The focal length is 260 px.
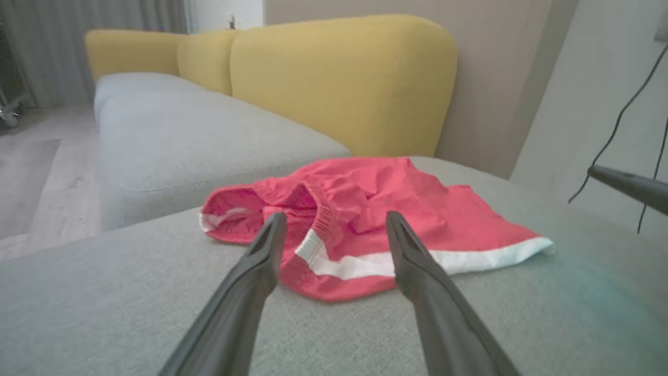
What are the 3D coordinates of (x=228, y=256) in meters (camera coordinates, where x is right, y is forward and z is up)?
(-0.096, 0.231, -0.051)

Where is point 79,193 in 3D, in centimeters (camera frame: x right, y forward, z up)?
(-102.6, 98.4, 2.5)

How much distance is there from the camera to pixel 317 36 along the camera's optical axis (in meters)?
0.809

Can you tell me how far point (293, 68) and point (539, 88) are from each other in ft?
2.679

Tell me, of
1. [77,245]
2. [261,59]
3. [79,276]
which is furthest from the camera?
[261,59]

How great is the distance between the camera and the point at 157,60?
6.609 feet

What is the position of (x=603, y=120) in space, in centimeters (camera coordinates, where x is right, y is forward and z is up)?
(82.4, 74.1, 24.4)

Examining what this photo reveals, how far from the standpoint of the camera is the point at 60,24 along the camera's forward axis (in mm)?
2084

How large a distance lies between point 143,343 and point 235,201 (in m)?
0.130

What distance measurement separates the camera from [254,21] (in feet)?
5.275

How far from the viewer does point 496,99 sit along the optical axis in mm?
735

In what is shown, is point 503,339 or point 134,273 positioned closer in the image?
point 503,339

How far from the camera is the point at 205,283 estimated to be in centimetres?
19.9

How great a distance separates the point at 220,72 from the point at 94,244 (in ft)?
4.723

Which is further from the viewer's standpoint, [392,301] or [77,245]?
[77,245]

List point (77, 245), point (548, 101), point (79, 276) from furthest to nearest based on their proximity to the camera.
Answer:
point (548, 101) > point (77, 245) > point (79, 276)

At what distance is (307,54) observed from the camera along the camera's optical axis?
83.9cm

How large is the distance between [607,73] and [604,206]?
40.6cm

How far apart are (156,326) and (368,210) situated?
0.188 metres

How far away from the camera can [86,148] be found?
1.392m

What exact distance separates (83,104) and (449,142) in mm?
3233

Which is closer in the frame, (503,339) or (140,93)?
(503,339)

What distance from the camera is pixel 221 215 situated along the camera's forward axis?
0.815 ft
